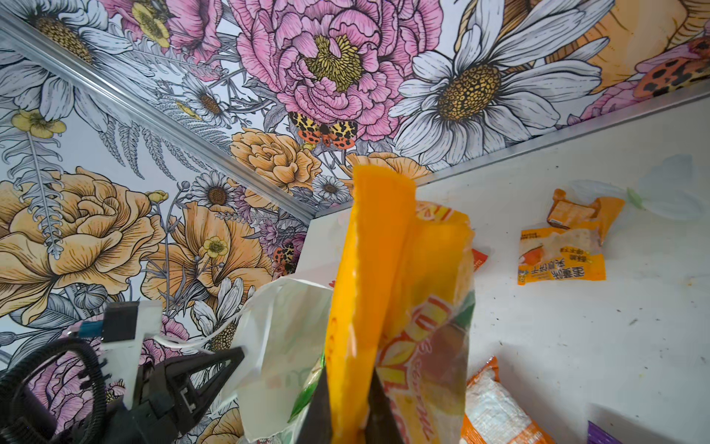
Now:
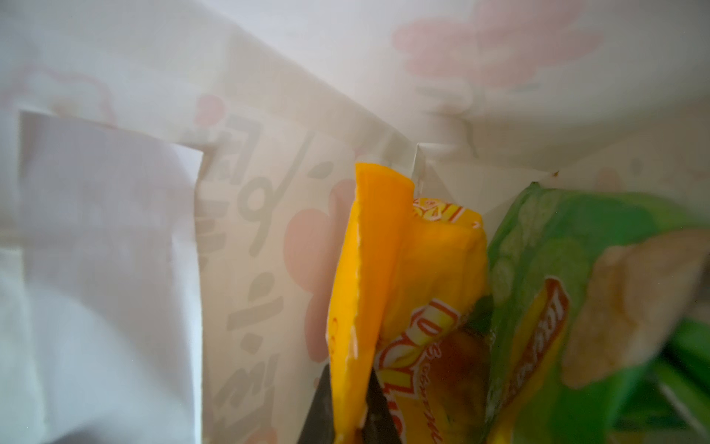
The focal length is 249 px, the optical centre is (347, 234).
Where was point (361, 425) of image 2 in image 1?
on the gripper
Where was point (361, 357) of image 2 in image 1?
moved
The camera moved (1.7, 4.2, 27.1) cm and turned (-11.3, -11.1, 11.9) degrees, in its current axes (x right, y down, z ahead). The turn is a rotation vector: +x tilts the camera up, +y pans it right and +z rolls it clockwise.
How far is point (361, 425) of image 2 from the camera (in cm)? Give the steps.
In image 1: it moves with the camera, so can't triangulate
Estimated depth ≈ 6.7 cm
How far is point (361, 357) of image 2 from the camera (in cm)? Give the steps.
In image 1: it moved, so can't triangulate
Estimated depth ≈ 7.0 cm
